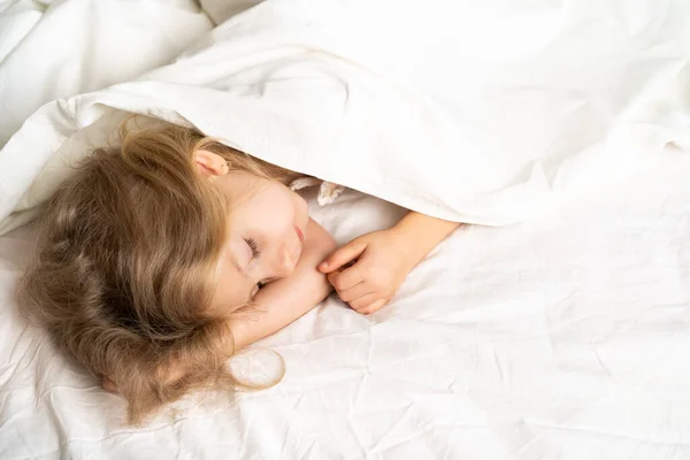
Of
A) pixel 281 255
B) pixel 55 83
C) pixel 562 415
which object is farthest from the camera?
pixel 55 83

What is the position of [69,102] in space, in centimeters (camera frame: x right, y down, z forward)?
(-34, -16, 89)

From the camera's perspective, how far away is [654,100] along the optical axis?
1023 mm

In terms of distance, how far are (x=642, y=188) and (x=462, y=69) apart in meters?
0.30

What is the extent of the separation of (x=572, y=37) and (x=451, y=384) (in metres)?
0.63

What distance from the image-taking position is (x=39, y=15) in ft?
3.64

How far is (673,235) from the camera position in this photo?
0.88 metres

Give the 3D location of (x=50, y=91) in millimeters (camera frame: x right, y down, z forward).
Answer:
(-435, -204, 1071)

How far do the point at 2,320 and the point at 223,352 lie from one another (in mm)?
281

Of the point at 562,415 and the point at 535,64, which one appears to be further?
the point at 535,64

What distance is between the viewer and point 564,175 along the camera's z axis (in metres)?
0.95

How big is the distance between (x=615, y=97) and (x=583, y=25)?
162mm

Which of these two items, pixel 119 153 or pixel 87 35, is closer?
pixel 119 153

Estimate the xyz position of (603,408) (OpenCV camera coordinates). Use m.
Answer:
(0.25, 0.18, 0.71)

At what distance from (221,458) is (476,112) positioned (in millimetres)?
587

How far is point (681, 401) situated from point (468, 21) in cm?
63

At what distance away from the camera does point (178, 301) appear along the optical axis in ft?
2.63

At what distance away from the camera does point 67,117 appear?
0.90 metres

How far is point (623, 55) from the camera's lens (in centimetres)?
108

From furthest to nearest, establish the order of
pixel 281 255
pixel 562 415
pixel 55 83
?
1. pixel 55 83
2. pixel 281 255
3. pixel 562 415

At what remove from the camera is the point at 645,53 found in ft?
3.53

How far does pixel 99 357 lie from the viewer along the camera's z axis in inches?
31.4
